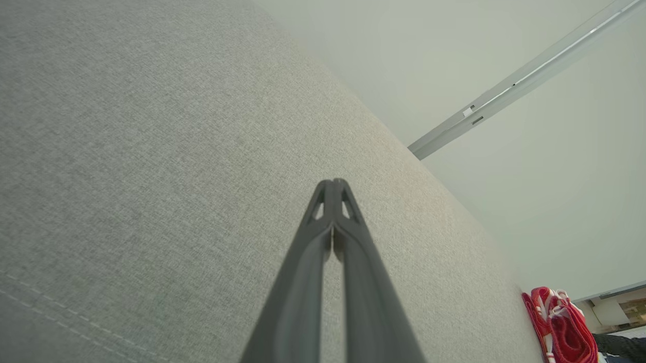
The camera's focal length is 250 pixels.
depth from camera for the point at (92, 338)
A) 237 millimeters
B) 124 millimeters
B
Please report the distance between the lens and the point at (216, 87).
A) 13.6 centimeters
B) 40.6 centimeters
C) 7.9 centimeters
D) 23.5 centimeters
D
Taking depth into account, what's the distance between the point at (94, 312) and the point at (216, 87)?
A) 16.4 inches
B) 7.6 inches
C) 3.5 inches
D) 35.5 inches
B
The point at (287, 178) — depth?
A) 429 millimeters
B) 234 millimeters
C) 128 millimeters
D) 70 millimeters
B
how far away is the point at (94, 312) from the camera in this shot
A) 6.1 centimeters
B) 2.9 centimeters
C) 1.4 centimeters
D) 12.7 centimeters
D
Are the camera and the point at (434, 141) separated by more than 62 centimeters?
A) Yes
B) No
A
